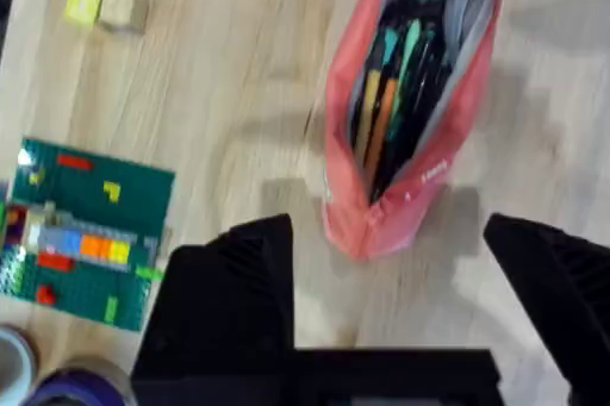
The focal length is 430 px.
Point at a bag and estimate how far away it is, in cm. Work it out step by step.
Location: (372, 229)
Edges: (327, 87), (468, 132)
Size in pixels = √((468 − 327)² + (132 − 87)²) = 148 px
True size ≈ 10.4 cm
Depth = focal length × true size / size in pixels = 430 × 10.4 / 148 = 30.2 cm
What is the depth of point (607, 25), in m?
0.359
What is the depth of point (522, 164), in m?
0.372
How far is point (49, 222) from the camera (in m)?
0.361
